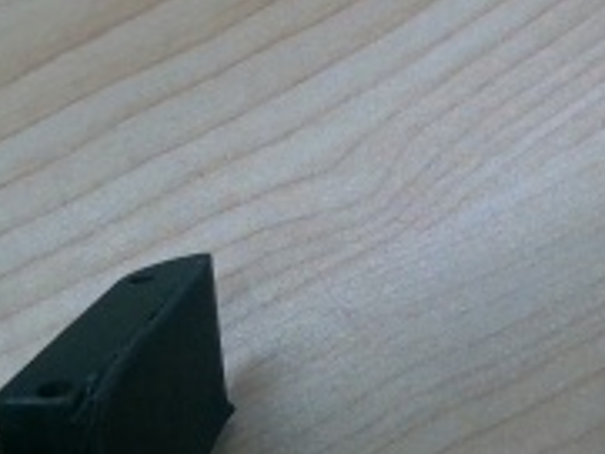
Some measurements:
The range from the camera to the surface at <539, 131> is 123 millimeters.
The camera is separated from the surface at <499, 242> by 112 millimeters.
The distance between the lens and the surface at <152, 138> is 132 millimeters.
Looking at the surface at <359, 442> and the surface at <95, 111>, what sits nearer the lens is the surface at <359, 442>.
